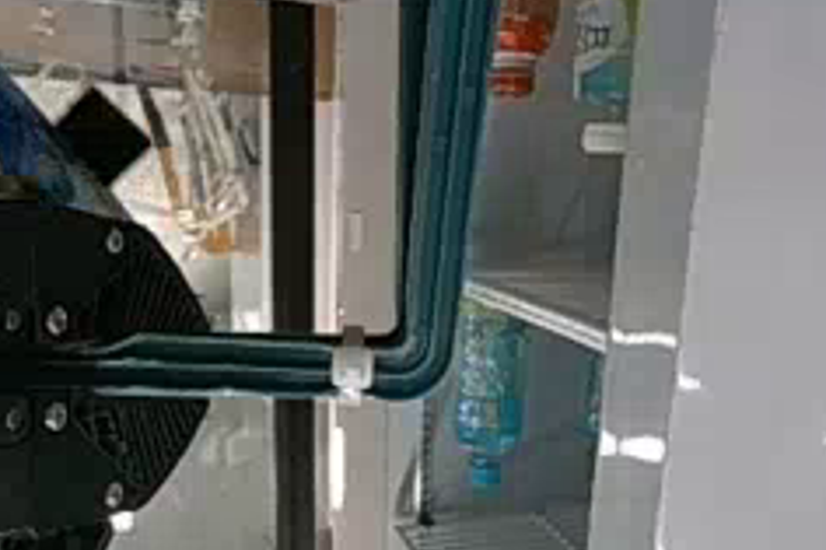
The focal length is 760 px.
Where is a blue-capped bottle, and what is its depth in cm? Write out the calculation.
Location: (491, 334)
Opposite edges: (460, 395), (523, 397)
Apparent span = √((523 - 460)² + (397 - 395)²) = 63 px
Real span ≈ 5.9 cm
Depth = focal length · real span / apparent span = 760 · 5.9 / 63 = 71.2 cm
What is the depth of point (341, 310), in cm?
80.0
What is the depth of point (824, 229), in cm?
26.3
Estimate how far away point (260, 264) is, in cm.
79.9
